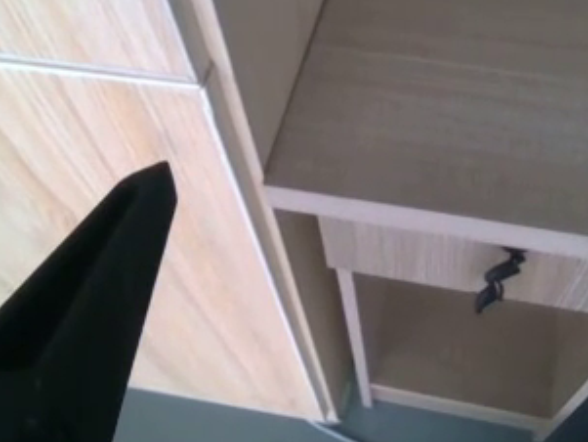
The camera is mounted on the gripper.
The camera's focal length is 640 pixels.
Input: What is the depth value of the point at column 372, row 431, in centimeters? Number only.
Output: 105.2
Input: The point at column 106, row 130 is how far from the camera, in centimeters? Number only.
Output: 40.8
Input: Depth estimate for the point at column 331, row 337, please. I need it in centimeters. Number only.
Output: 79.5
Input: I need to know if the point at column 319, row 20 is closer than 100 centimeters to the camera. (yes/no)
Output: Yes
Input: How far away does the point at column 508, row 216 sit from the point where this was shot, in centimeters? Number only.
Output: 41.1
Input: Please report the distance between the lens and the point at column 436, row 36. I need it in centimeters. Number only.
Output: 49.9
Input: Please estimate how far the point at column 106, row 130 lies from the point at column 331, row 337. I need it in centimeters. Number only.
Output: 46.3
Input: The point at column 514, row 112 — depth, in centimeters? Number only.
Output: 45.3
